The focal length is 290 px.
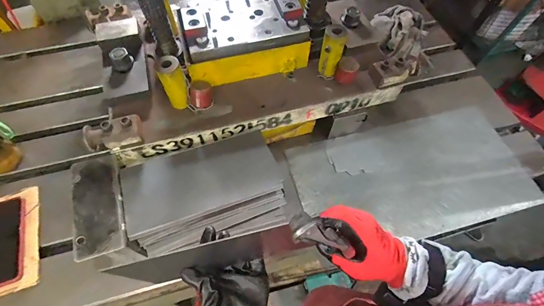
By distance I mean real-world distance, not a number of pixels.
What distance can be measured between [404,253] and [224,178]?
30.4cm

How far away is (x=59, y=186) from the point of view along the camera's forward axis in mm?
631

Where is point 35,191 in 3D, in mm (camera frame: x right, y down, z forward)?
(-490, 79, 600)

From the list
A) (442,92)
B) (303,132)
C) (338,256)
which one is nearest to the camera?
(338,256)

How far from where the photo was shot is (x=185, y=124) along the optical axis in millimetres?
540

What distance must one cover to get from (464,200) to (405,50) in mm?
417

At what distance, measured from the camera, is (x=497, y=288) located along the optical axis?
0.337 m

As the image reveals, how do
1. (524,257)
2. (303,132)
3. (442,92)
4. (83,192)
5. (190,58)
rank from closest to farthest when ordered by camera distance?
(83,192) → (190,58) → (303,132) → (442,92) → (524,257)

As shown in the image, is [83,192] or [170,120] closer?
[83,192]

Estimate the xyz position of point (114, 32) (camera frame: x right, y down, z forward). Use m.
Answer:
(-0.306, -0.234, 0.561)

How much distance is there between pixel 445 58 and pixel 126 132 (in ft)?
2.824

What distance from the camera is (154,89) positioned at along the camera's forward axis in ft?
1.800

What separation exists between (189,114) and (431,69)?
676mm

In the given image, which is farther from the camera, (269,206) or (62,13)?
(62,13)

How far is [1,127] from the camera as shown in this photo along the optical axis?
590 mm

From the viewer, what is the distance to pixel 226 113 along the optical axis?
1.798 feet

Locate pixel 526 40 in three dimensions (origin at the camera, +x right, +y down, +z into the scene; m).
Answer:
(1.565, -0.691, 1.778)

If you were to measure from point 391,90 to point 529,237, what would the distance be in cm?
157.0

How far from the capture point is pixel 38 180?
62.0cm

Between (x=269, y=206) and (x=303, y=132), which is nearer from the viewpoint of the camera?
(x=269, y=206)

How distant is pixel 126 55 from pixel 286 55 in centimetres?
31.0

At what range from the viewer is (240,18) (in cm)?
55.2

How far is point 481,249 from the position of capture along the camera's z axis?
5.268ft
